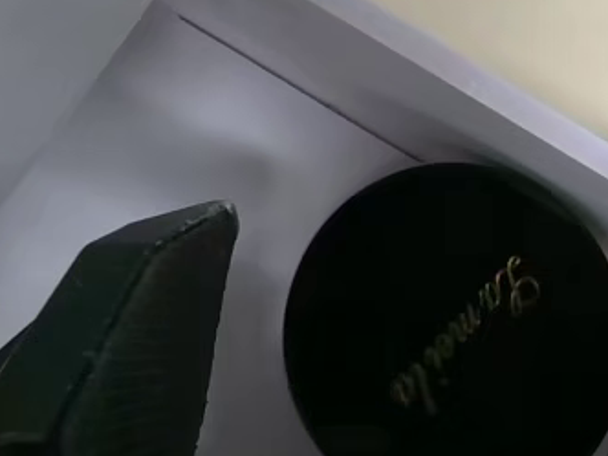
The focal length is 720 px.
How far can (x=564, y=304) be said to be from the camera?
0.343ft

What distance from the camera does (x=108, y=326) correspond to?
0.221 ft

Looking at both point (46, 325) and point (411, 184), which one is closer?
point (46, 325)

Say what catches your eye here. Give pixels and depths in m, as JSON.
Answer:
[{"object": "open drawer", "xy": [423, 138], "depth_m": 0.127}]

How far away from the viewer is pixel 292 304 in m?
0.109

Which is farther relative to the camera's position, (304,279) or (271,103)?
(271,103)

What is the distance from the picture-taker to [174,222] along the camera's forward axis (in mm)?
88

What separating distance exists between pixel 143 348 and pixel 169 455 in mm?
13

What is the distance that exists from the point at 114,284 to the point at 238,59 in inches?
3.28

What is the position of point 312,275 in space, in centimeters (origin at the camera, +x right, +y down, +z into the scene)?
(0.1, 0.7, 10.8)

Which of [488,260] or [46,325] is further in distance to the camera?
[488,260]

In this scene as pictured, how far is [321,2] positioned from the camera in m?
0.105

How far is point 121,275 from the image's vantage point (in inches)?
2.90

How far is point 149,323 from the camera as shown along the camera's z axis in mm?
73

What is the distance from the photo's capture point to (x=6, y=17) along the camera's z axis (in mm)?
73

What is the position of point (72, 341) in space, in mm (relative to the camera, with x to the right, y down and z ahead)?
(-20, 10, 67)

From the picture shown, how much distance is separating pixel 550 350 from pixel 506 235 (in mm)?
18

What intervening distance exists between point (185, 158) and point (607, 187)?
0.256 feet
